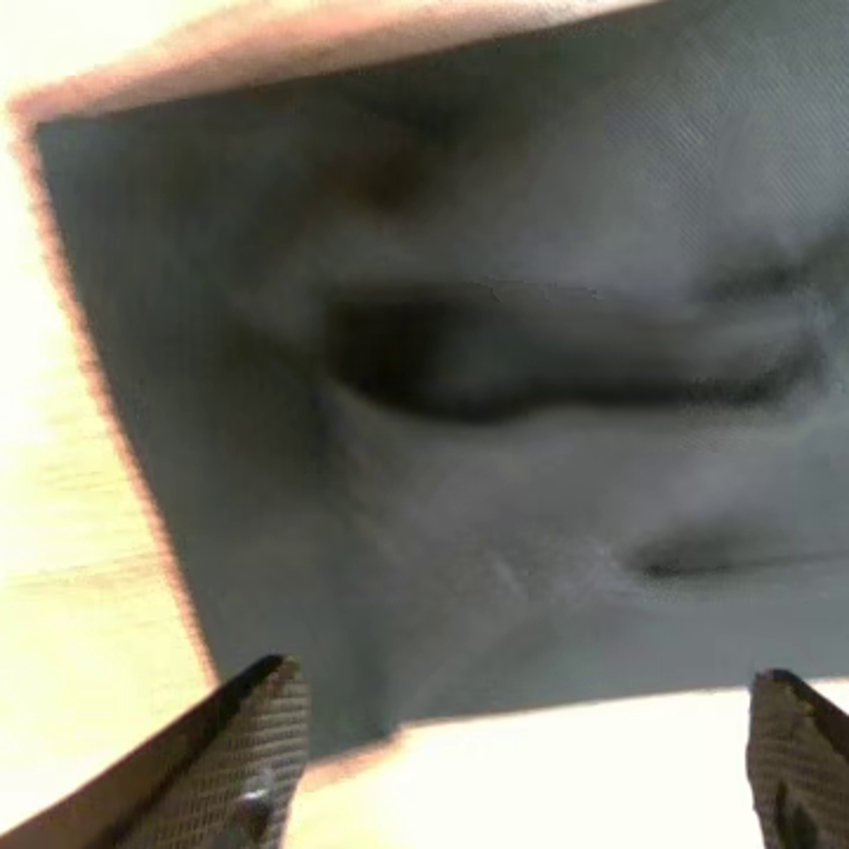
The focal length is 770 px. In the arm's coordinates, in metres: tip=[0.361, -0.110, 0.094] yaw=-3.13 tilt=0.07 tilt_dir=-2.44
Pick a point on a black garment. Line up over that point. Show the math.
Black garment: pixel (687, 338)
Spot straight below the gripper: (506, 396)
Gap right in the picture: about 0.044 m
Gap up in the picture: about 0.014 m
Picture right, in the arm's axes = (cos(yaw), sin(yaw)) = (cos(-3.13), sin(-3.13)) = (-1.000, -0.012)
Picture up, in the arm's axes = (-sin(yaw), cos(yaw)) = (0.012, -1.000)
Move = gap right * picture right + gap up * picture up = 0.044 * (-1.000, -0.012) + 0.014 * (0.012, -1.000) = (-0.044, -0.015) m
Goal = tip + move = (0.361, -0.110) + (-0.044, -0.015) = (0.317, -0.125) m
Distance to move = sqrt((-0.044)^2 + (-0.015)^2) = 0.046 m
Already lined up (within 0.02 m)? 0.046 >= 0.02, so no
